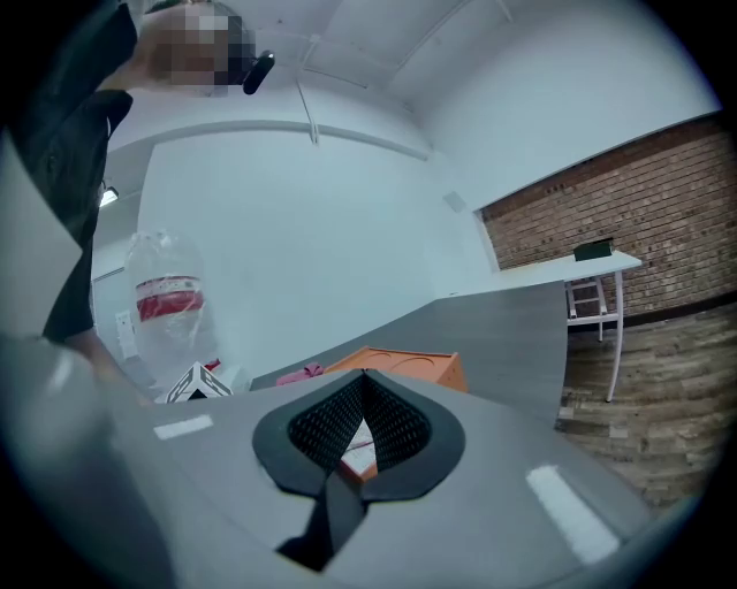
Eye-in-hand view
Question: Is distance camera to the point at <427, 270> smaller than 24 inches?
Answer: no

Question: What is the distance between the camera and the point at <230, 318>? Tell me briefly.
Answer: It's 23.6 inches away.

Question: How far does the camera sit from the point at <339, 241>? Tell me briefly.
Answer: Roughly 35.3 inches.

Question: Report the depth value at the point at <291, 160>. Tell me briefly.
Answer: Estimated at 32.5 inches.

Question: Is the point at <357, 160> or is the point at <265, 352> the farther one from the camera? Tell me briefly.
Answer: The point at <357, 160> is more distant.

